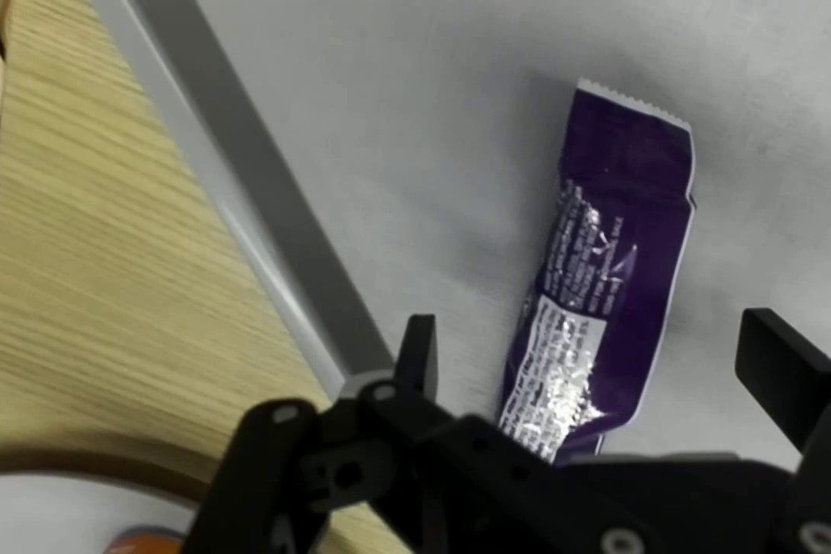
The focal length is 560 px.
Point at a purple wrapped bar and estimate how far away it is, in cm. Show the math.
Position in the image: (639, 245)
Edges: (541, 264), (671, 297)
Span in pixels = √((671 − 541)² + (297 − 264)²) = 134 px
Physical span ≈ 3.8 cm
Depth = focal length × physical span ÷ span in pixels = 560 × 3.8 ÷ 134 = 15.9 cm
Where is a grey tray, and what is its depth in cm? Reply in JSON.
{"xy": [815, 176], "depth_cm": 16.5}
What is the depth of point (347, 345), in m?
0.189
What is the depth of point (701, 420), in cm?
19.6
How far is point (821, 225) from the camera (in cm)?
17.0
